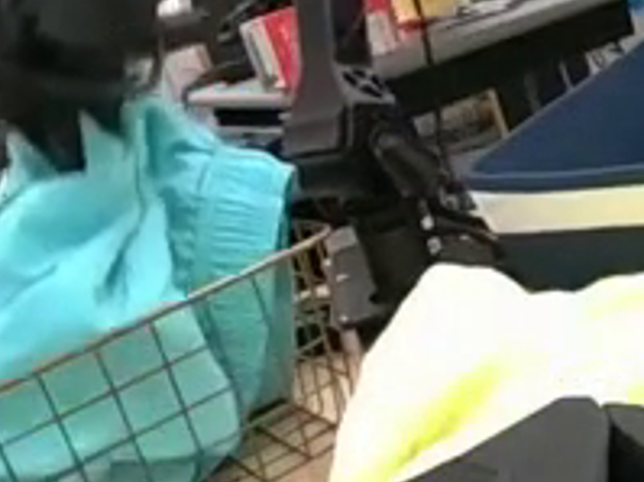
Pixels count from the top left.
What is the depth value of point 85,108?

Looking through the camera, point 85,108 is about 600 millimeters away.

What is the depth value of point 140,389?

Looking through the camera, point 140,389 is about 560 millimeters away.

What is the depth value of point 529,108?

Looking through the camera, point 529,108 is about 1383 millimeters away.

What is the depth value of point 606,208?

Looking through the camera, point 606,208 is about 488 millimeters away.

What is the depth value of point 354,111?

Looking through the camera, point 354,111 is about 715 millimeters away.

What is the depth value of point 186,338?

Looking through the camera, point 186,338 is about 571 millimeters away.

